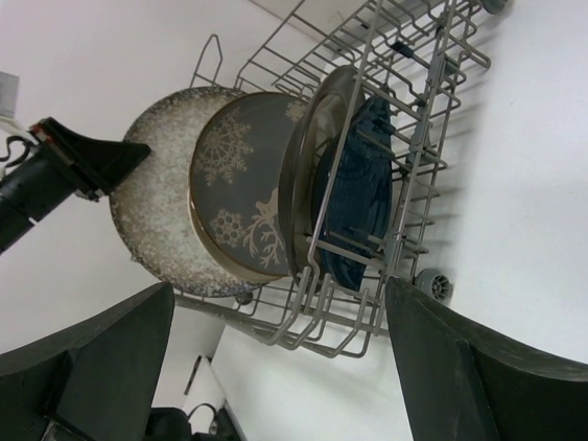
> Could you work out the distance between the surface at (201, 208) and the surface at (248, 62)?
About 0.464 m.
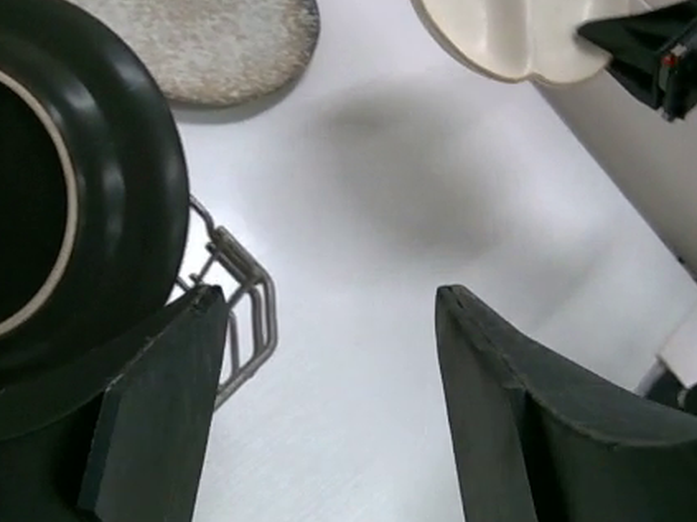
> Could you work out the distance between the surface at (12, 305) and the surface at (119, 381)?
About 0.252 m.
